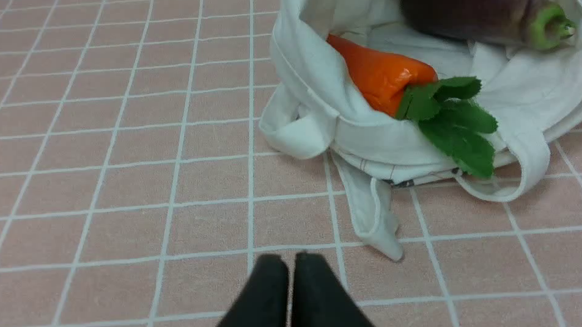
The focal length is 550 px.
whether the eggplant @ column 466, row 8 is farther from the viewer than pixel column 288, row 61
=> Yes
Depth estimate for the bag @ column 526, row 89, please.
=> Depth: 35.3cm.
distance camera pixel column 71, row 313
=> The depth is 27.3cm.
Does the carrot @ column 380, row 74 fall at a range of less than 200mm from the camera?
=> No
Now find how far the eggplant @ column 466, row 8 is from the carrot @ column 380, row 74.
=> Just about 12.0cm.
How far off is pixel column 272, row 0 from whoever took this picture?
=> The camera is 50.9cm from pixel column 272, row 0.
